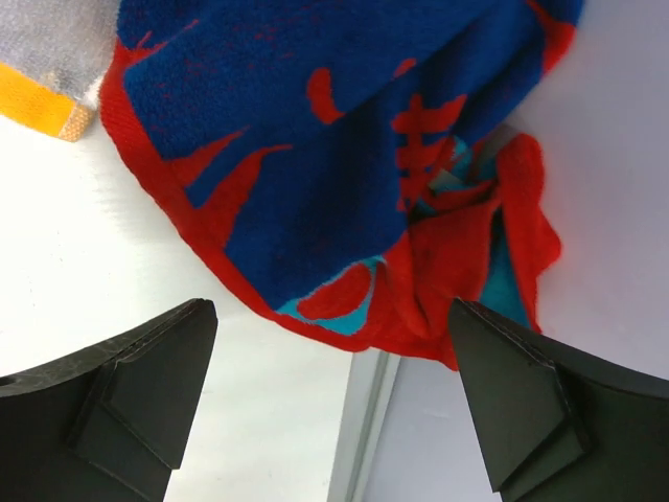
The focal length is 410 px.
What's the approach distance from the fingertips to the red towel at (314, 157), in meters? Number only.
0.054
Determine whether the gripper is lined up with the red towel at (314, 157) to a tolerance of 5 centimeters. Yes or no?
Yes.
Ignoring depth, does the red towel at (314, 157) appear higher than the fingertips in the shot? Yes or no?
Yes.
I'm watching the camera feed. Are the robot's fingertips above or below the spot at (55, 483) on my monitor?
Above.
